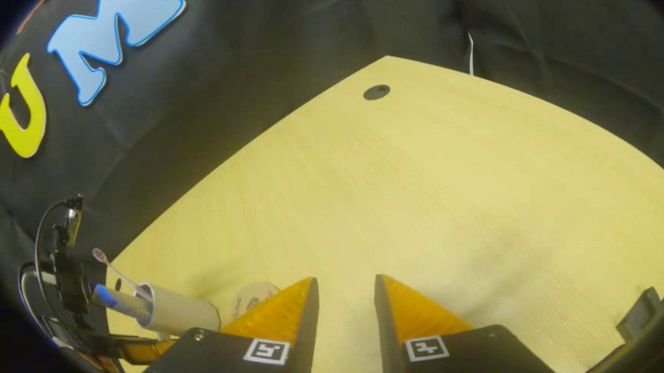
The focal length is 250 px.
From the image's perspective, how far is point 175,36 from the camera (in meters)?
0.338

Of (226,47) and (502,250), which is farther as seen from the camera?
(226,47)

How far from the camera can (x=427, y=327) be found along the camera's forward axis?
0.085m

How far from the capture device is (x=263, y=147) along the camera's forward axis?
53.1cm

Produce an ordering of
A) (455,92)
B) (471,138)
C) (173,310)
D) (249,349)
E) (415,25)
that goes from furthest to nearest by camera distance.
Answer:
(415,25) → (455,92) → (471,138) → (173,310) → (249,349)

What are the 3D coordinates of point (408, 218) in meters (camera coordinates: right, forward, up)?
(0.086, 0.268, -0.042)

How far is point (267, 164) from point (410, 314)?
428 mm

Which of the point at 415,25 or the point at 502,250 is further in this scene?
the point at 415,25

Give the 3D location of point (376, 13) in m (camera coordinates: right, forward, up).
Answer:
(0.106, 0.476, 0.494)

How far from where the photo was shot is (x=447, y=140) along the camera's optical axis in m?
0.314

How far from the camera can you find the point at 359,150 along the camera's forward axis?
1.251 feet

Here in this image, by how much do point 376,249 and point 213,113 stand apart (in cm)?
47.2

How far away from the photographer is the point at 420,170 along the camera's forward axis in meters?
0.304

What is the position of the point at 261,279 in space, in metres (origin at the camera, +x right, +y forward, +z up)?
(-0.094, 0.299, -0.139)

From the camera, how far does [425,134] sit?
340 mm

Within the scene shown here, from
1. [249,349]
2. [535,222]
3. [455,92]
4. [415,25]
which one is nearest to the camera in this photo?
[249,349]

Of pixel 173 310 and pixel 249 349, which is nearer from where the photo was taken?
pixel 249 349

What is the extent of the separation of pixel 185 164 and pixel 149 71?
0.886 feet

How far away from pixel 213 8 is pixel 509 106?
1.926ft

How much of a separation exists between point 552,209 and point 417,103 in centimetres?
29.9

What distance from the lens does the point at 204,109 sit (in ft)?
1.561

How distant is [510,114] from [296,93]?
0.467m

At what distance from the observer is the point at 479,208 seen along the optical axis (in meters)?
0.233
